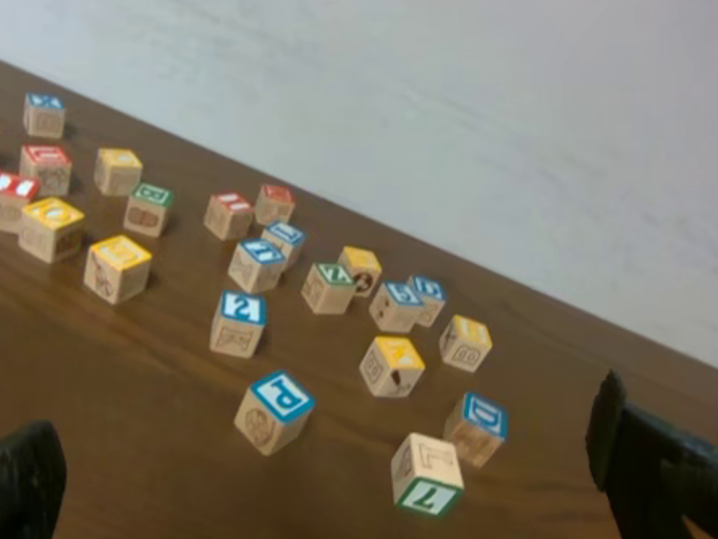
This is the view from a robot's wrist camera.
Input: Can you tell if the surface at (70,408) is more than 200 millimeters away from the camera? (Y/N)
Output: Y
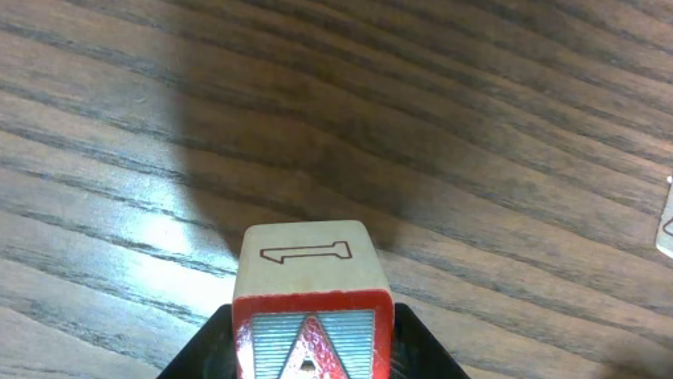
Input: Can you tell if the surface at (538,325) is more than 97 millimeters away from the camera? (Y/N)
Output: Y
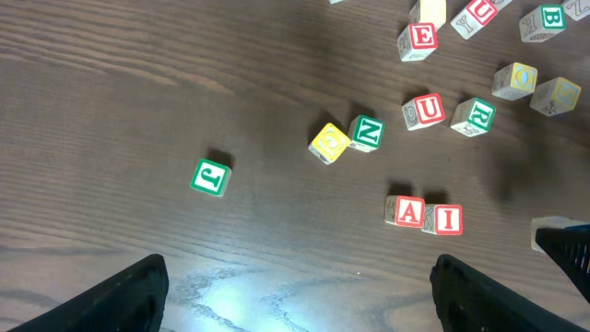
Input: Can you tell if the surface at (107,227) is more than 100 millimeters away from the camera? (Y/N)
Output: Y
